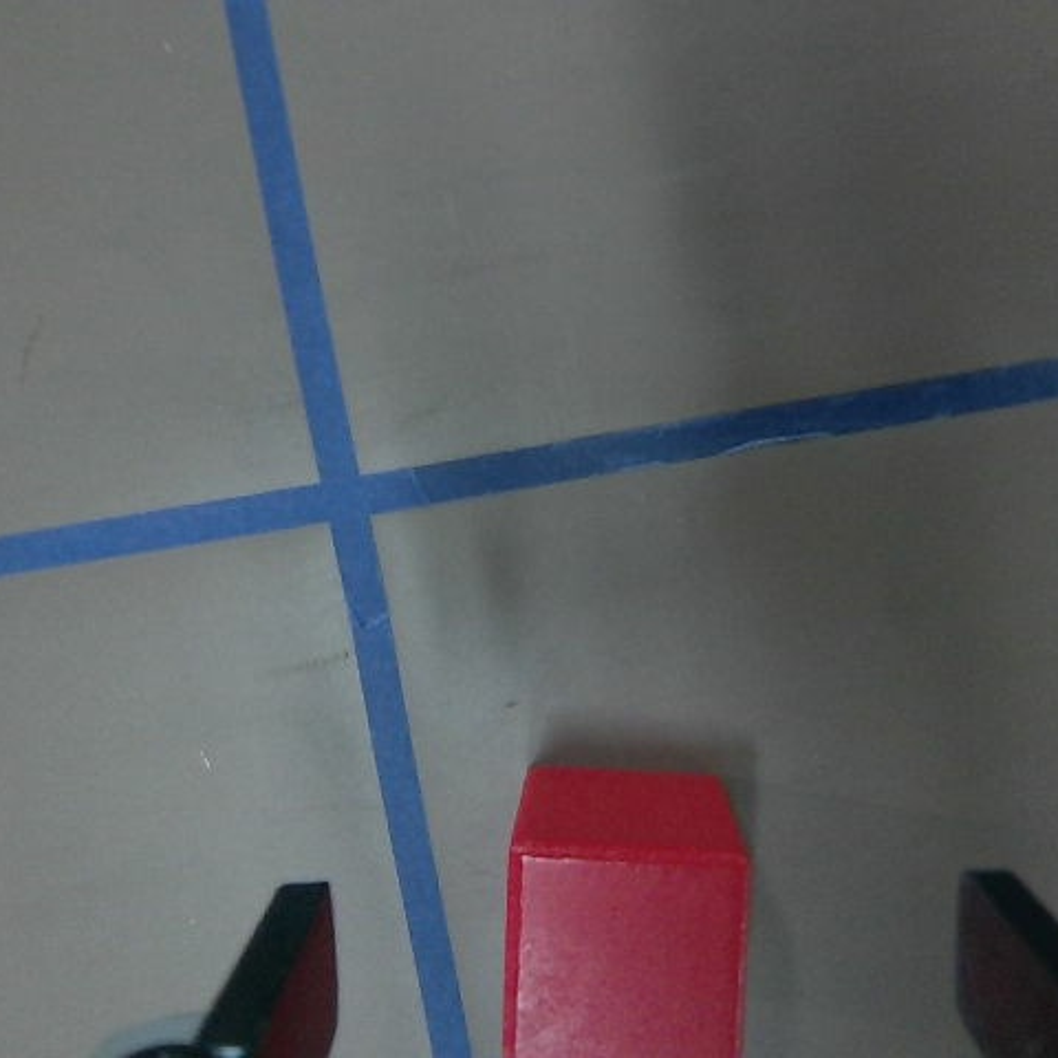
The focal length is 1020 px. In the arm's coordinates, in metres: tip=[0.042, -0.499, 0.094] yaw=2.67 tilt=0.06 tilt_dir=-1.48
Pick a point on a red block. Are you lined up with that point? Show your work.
Red block: at (629, 860)
Going straight down, the gripper lands at: (624, 740)
Error right in the image ≈ 0.000 m
Error up in the image ≈ -0.013 m
Image right, in the arm's axes = (cos(yaw), sin(yaw)) = (cos(2.67), sin(2.67)) = (-0.891, 0.454)
Image up, in the arm's axes = (-sin(yaw), cos(yaw)) = (-0.454, -0.891)
Move = error right · image right + error up · image up = 0.000 · (-0.891, 0.454) + (-0.013) · (-0.454, -0.891) = (0.006, 0.012) m
New position = tip + move = (0.042, -0.499) + (0.006, 0.012) = (0.048, -0.487) m
Distance to move = √(0.006² + 0.012²) = 0.013 m
Lined up (within 0.02 m)? 0.013 < 0.02, so yes
